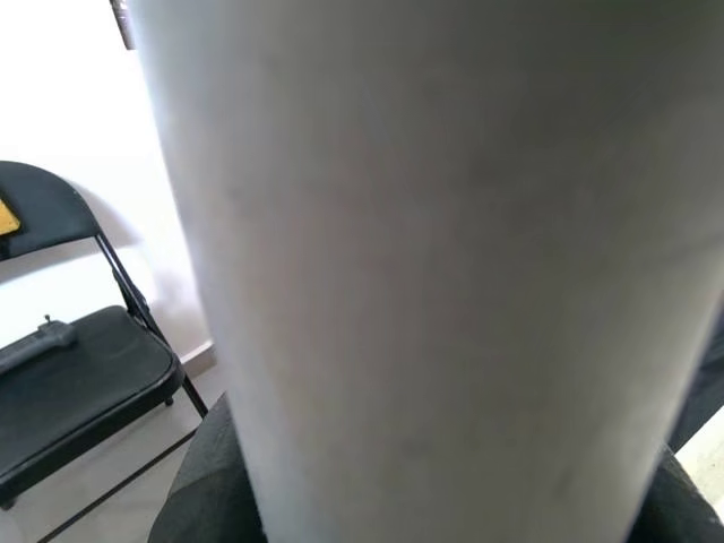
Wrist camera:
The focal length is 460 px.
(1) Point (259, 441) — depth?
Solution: Approximately 63 mm.
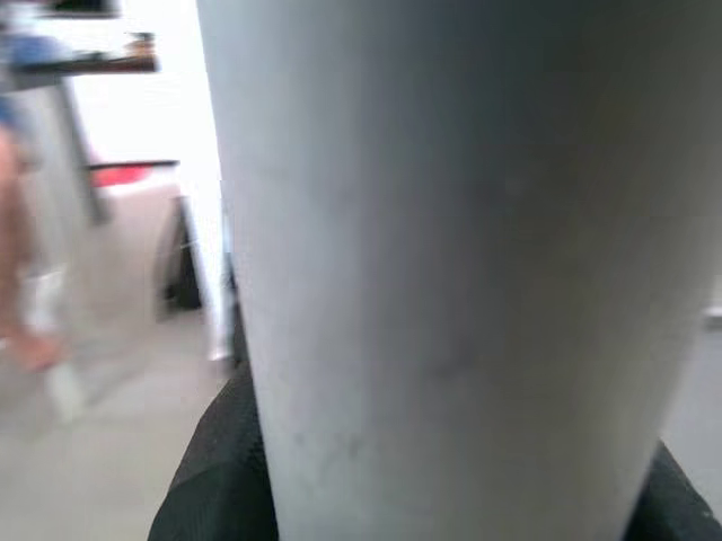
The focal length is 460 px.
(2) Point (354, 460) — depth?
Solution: Approximately 60 mm.
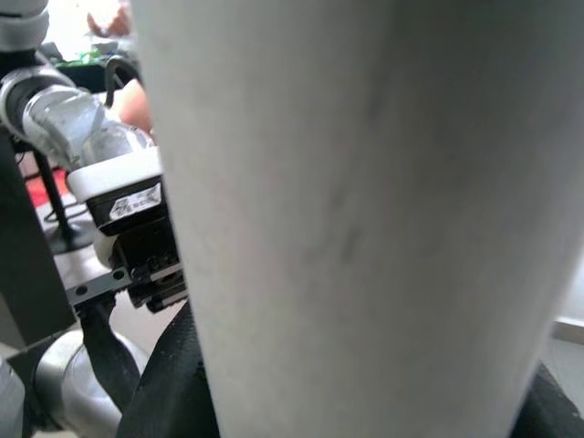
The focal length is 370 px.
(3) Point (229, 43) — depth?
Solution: Approximately 42 mm.
